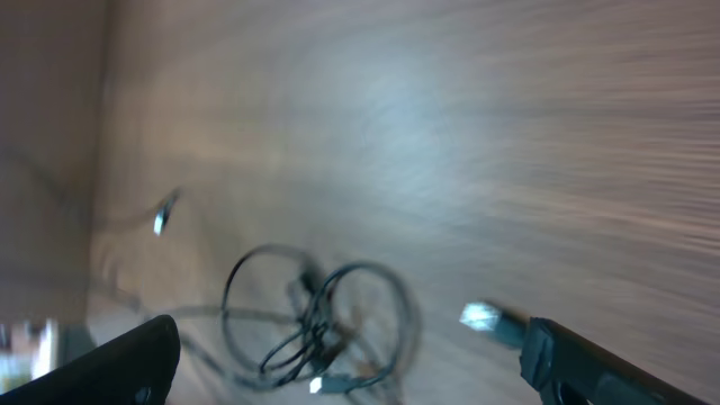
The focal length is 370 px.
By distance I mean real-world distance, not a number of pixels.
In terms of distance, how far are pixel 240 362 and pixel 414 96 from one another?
30.8 centimetres

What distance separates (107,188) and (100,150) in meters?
0.100

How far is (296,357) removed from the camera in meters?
0.307

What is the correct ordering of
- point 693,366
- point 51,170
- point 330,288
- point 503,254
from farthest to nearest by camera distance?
point 51,170
point 330,288
point 503,254
point 693,366

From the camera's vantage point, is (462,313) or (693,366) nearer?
(693,366)

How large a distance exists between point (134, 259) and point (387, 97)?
54.0cm

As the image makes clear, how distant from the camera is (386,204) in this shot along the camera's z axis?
24.8 cm

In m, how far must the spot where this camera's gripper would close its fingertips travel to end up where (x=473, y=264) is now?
0.130

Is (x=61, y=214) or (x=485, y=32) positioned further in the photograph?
(x=61, y=214)

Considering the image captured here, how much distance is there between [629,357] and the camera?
15.7 cm

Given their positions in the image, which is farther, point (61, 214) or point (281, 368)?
point (61, 214)

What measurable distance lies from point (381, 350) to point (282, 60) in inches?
10.25

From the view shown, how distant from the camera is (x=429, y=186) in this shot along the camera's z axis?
0.227 meters

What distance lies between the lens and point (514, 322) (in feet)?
0.622

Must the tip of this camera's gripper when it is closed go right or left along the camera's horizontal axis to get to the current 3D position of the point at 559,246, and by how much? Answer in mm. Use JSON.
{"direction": "right", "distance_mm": 99}

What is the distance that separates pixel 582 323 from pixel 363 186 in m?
0.153

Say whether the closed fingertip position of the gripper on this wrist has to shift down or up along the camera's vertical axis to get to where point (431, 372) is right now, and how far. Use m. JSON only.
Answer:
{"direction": "down", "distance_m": 0.070}

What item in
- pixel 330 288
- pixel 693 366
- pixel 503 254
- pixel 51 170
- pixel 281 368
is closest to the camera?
pixel 693 366

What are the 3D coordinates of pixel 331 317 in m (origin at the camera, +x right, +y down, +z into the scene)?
(-0.019, 0.090, 0.281)

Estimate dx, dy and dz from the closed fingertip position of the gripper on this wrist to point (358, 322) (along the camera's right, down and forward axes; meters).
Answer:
(0.002, 0.052, 0.168)

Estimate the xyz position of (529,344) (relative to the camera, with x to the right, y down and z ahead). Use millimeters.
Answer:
(46, 38, 96)

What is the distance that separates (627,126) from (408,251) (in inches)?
5.19

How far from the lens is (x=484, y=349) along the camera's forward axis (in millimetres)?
200

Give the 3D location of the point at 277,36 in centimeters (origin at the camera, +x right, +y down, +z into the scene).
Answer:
(-7.4, -15.4, 34.0)

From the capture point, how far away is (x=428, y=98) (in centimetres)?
22.9

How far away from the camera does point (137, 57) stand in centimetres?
60.7

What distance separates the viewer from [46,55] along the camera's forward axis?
26.99 inches
